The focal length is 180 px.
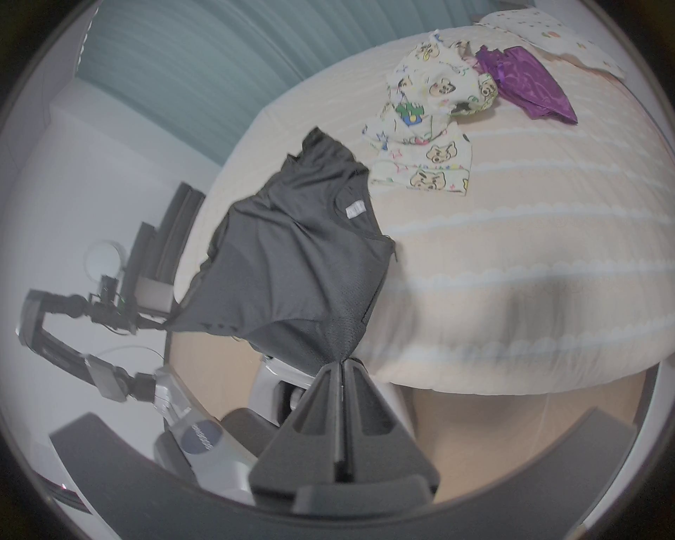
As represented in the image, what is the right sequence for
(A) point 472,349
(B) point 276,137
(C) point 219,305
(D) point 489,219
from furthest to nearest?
(B) point 276,137, (C) point 219,305, (D) point 489,219, (A) point 472,349

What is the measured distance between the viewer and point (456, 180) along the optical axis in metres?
0.200

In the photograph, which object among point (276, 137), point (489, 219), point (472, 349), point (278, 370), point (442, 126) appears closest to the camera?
point (472, 349)

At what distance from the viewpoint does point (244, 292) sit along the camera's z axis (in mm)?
333

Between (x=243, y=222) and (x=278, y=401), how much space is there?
53.1 cm

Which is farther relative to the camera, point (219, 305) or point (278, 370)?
point (278, 370)

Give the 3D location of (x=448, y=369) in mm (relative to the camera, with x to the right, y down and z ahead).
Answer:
(118, 104, 159)

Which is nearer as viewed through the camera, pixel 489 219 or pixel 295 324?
pixel 489 219

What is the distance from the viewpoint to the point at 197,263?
59.5cm

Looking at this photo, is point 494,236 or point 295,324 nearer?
point 494,236

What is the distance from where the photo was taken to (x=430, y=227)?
0.687 feet

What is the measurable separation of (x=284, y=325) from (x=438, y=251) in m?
0.225

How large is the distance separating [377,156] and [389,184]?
0.079 metres

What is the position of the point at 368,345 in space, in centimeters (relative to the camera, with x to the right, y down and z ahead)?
(3.9, 8.9, 20.8)

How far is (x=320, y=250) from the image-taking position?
0.270 m

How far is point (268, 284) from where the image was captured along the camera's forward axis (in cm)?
30.4

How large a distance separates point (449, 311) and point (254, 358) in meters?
1.026

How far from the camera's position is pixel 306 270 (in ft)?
0.866

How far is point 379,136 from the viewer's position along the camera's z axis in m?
0.268

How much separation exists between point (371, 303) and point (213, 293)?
397 mm

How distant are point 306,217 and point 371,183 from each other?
0.126 meters

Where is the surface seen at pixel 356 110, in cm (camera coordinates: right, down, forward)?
(5.1, -41.7, 37.8)

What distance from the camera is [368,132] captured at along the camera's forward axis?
277 mm
